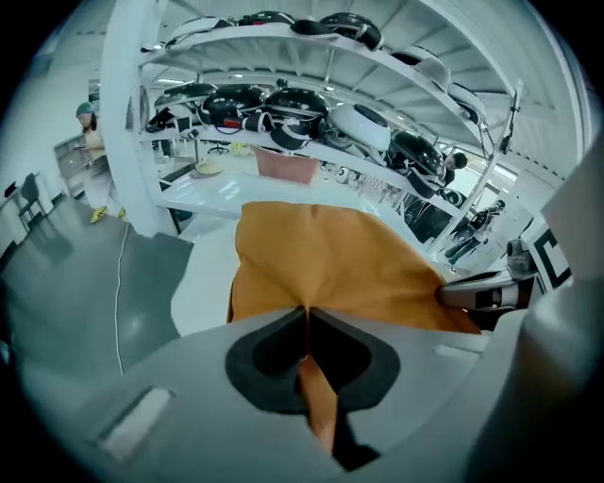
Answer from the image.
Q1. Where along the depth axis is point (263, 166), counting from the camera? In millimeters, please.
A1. Estimated at 1213 mm.

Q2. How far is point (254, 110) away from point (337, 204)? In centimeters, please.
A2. My estimate is 78.3 cm.

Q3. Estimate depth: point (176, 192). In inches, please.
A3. That's 29.3 in.

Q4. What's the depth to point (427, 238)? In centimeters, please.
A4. Estimated at 118.9 cm.

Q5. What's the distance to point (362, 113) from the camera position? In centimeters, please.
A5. Looks like 43.1 cm.

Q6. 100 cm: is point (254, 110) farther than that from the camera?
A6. No.

